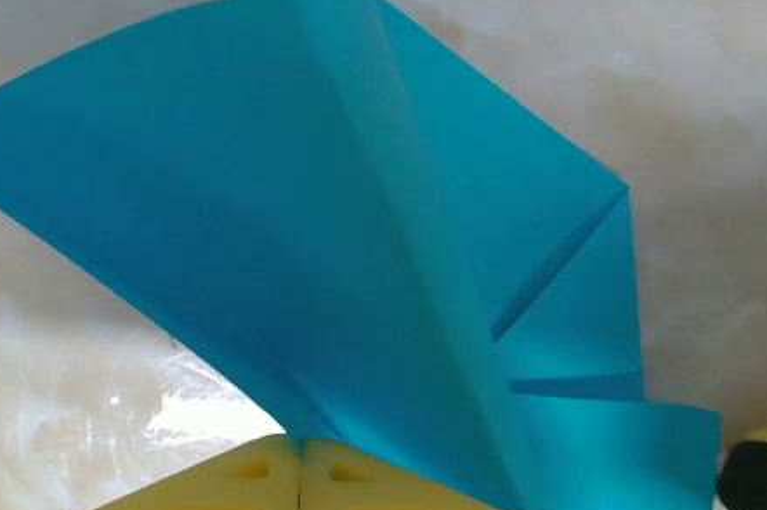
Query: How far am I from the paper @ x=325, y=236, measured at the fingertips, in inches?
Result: roughly 1.6 in
